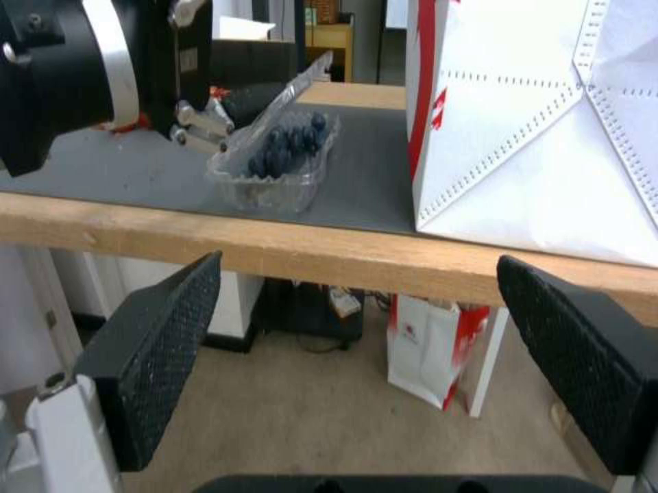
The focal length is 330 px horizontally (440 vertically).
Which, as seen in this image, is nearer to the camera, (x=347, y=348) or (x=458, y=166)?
(x=458, y=166)

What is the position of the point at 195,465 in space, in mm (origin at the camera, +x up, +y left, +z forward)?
(-472, 394, 986)

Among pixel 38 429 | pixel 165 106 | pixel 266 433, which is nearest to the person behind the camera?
pixel 38 429

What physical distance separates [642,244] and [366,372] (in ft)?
3.419

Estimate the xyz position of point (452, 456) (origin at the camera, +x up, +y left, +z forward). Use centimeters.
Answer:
(-47.2, -37.9, 102.9)

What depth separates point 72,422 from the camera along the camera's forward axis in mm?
61

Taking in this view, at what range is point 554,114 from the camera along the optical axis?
9.32 inches

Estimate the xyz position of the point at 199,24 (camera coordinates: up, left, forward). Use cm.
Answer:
(9.9, 7.5, 19.1)

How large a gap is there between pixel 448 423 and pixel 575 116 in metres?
1.028

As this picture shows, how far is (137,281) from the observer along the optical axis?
1.233 m

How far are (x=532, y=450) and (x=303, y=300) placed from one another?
2.910 feet

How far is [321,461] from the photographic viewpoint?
1006mm

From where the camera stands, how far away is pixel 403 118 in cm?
59.7

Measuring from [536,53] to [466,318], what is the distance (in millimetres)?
864

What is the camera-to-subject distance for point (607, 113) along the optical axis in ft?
0.760

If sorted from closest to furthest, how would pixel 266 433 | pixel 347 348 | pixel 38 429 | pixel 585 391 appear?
pixel 38 429 → pixel 585 391 → pixel 266 433 → pixel 347 348

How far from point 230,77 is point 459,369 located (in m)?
0.934

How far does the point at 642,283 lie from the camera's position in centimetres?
24.9

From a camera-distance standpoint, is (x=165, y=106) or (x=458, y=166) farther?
(x=458, y=166)

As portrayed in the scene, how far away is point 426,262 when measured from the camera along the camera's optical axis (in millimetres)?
265

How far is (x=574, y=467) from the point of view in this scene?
1016mm

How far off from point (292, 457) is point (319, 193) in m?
0.846
